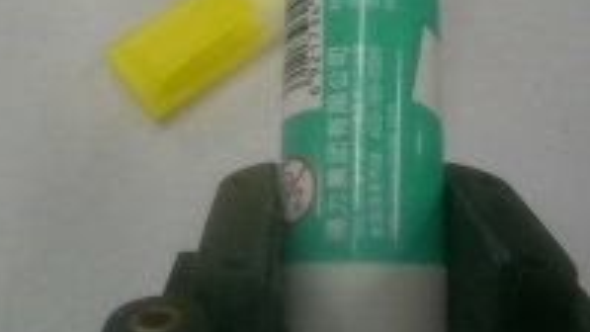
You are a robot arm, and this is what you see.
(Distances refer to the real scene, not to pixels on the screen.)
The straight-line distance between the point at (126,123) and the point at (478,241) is 13.3 centimetres.
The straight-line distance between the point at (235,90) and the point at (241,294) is 13.2 centimetres.
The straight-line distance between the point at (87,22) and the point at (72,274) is 7.6 centimetres.
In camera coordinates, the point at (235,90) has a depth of 19.2 centimetres.
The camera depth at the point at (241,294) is 6.5 centimetres.
